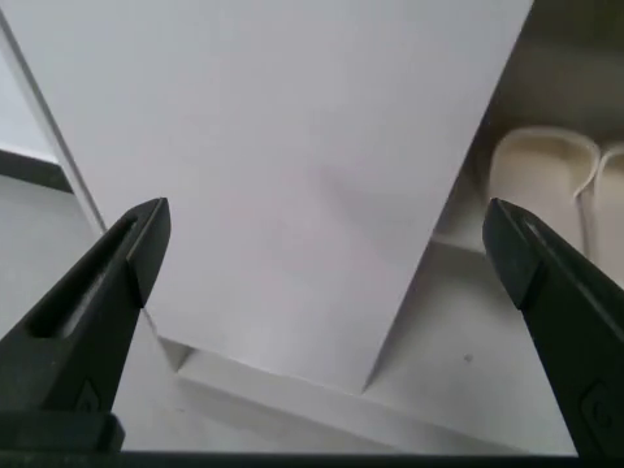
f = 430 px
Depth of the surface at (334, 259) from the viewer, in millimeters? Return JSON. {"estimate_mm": 320}
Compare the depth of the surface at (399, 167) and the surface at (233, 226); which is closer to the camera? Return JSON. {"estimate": "surface at (399, 167)"}
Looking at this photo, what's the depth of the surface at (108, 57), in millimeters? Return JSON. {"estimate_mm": 241}
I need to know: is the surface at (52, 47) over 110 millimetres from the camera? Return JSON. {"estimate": true}
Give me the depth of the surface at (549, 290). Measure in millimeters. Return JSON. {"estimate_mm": 99}
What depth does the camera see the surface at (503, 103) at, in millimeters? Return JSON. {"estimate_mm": 475}
